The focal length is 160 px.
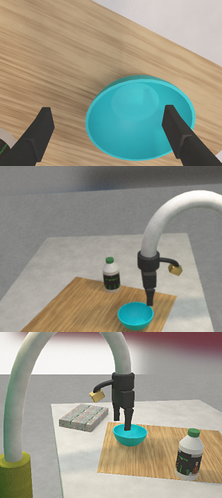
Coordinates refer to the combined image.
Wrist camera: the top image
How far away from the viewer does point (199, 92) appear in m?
0.200

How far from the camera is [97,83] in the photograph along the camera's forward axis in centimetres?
19.7

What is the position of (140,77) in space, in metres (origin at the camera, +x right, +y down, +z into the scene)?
(0.027, -0.005, 0.146)

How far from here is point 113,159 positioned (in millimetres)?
268

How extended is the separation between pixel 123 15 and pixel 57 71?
0.321 ft

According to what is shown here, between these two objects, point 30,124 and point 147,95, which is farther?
point 30,124

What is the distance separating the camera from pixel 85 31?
0.547 ft

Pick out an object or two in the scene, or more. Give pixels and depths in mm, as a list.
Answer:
- bowl (135,117): 216 mm

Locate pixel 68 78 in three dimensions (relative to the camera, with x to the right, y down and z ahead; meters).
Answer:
(-0.052, -0.006, 0.194)

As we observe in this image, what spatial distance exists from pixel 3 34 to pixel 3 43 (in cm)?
1.1

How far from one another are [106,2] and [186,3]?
7.6cm

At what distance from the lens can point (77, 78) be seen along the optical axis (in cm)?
19.4

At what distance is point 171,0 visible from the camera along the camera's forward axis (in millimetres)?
152

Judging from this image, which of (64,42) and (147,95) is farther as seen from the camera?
(147,95)

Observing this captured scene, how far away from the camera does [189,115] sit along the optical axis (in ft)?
0.546

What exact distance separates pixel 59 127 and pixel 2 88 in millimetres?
91

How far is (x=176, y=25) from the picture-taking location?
0.162 meters

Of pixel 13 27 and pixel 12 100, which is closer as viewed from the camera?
pixel 13 27
